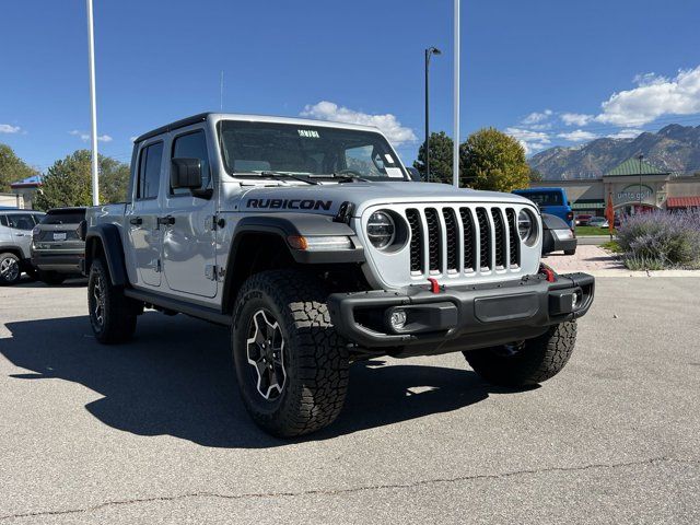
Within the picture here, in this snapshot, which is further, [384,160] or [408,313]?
[384,160]

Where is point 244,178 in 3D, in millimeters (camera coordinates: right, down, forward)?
(-726, -575, 4309)

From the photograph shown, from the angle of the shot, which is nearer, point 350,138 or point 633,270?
point 350,138

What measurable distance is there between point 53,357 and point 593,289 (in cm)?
469

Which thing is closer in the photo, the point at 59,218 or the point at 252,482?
the point at 252,482

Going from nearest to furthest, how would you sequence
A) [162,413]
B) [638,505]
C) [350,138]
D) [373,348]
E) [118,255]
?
[638,505] < [373,348] < [162,413] < [350,138] < [118,255]

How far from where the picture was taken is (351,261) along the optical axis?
10.4 feet

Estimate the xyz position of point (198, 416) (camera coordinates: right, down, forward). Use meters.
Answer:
(-0.96, 0.97, 3.97)

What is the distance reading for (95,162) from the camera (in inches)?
703

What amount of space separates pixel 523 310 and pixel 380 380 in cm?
173

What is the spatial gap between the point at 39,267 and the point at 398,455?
10.7 m

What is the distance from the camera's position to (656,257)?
12938 millimetres

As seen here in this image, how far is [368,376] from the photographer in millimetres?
4914

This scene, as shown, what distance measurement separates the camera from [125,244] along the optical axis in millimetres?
5973

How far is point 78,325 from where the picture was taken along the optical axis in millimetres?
7629

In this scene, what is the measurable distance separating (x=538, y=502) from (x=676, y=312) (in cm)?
606

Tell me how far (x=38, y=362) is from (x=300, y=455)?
3.37m

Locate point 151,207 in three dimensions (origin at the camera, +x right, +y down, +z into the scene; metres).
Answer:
(-1.69, -0.47, 5.34)

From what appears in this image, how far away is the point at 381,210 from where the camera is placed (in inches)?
130

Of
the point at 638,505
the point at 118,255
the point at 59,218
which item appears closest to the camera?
the point at 638,505

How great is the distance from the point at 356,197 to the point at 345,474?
1399 millimetres

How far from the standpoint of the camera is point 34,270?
13.5 meters

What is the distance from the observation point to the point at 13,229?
13266 mm
